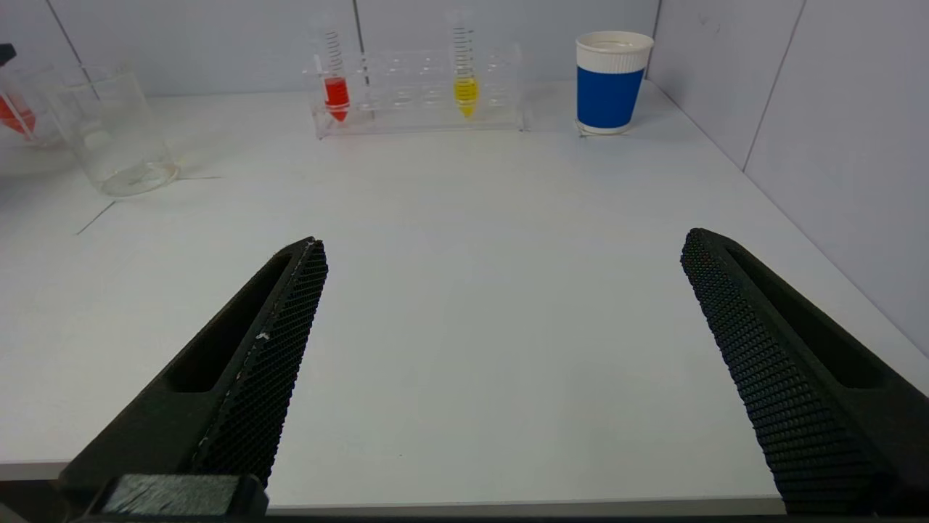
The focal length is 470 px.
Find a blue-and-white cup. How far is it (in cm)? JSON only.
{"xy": [614, 51], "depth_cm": 45.5}
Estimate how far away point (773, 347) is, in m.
0.09
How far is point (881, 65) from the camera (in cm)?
29.1
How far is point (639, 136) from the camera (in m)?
0.51
